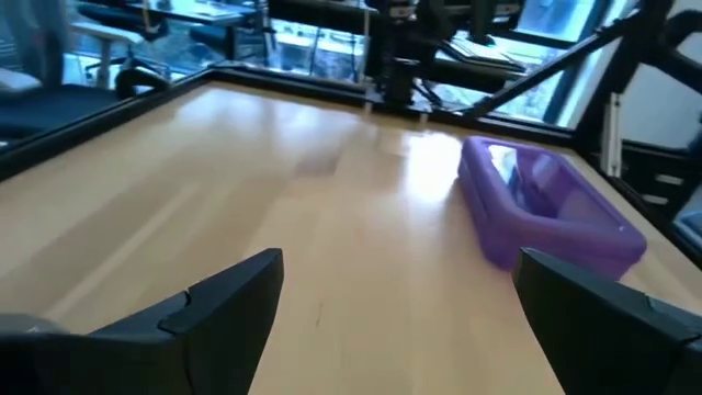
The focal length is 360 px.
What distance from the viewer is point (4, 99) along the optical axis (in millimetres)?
1312

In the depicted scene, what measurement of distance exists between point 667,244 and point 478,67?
24.65 inches

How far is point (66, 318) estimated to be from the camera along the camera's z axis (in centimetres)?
22.0

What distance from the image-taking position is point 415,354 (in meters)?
0.241

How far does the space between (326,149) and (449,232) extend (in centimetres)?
21.7

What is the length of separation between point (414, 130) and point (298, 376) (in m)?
0.503

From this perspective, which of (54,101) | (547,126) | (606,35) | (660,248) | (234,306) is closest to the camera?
(234,306)

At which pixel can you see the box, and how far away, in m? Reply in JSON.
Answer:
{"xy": [544, 203], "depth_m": 0.443}

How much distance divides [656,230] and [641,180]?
11.73 inches

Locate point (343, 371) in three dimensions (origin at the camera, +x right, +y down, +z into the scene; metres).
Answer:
(-0.007, 0.107, 0.222)

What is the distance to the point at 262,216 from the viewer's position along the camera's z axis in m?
0.345

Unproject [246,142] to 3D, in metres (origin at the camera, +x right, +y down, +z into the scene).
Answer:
(-0.146, -0.080, 0.481)

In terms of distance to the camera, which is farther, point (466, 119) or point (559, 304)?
point (466, 119)

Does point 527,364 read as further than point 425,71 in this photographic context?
No

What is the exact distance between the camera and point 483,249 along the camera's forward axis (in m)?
0.357

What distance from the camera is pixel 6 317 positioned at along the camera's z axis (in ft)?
0.698

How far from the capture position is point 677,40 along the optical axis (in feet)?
1.868

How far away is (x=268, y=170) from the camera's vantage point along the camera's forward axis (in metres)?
0.426
